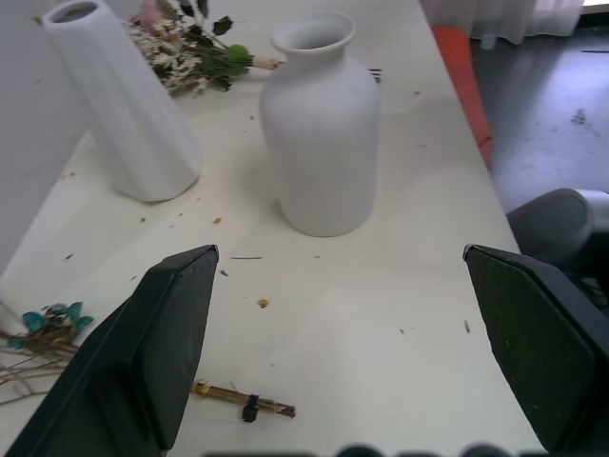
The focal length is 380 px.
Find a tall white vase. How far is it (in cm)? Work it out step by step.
Location: (150, 154)
Opposite edges: (87, 116), (158, 80)
Apparent size = sqrt((158 - 87)**2 + (116 - 80)**2) = 80 px
True size ~ 5.7 cm
Distance = focal length * true size / apparent size = 380 * 5.7 / 80 = 27.1 cm
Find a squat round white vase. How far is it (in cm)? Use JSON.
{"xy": [320, 102], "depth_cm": 20.7}
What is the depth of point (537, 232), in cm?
36.1
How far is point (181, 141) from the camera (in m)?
0.308
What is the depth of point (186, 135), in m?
0.315
